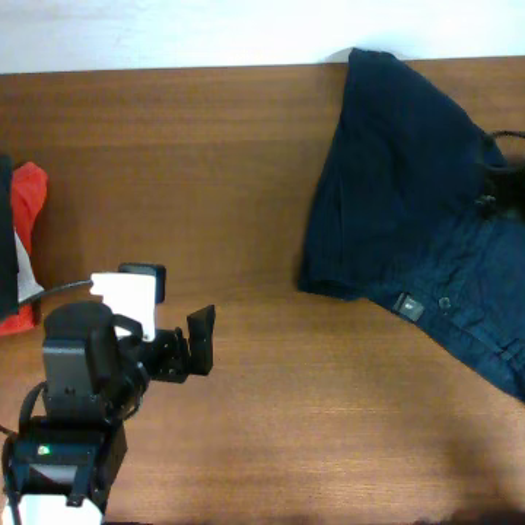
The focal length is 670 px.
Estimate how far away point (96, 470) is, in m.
0.541
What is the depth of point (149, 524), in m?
0.707
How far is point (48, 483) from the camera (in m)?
0.521
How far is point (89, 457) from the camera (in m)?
0.534
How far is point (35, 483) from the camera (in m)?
0.521
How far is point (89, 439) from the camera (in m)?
0.544
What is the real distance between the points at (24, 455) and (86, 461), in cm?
5.2
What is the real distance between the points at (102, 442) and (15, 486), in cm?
7.1
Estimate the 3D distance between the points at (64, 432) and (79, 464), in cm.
3.6
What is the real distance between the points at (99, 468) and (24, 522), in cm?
6.7
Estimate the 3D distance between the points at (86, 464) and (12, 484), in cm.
5.7
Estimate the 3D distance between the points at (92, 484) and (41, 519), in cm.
4.4
